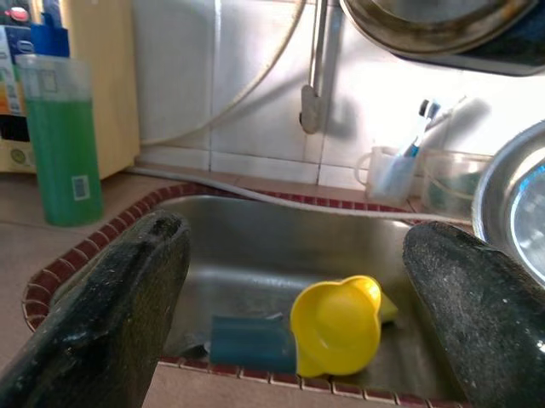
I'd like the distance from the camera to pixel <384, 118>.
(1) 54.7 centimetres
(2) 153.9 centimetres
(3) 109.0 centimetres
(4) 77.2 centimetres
1
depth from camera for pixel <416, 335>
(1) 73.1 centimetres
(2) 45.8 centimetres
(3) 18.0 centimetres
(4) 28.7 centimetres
2
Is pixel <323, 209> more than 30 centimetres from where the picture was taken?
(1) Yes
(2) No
1
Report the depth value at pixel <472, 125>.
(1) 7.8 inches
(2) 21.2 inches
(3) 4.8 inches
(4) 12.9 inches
2
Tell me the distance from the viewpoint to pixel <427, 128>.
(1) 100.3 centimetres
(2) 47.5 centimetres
2
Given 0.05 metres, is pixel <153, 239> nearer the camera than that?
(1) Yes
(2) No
2
